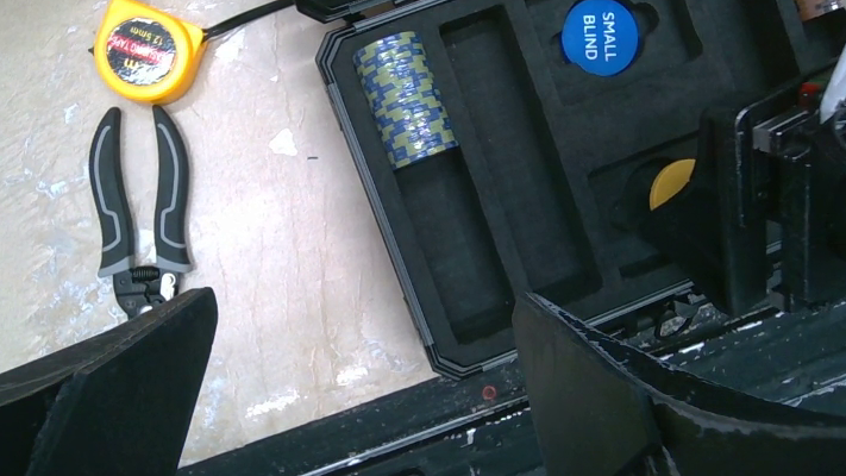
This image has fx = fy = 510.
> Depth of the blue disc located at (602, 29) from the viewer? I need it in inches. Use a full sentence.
From the viewpoint of this photo, the blue disc located at (602, 29) is 12.2 inches away.
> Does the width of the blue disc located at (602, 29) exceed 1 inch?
Yes.
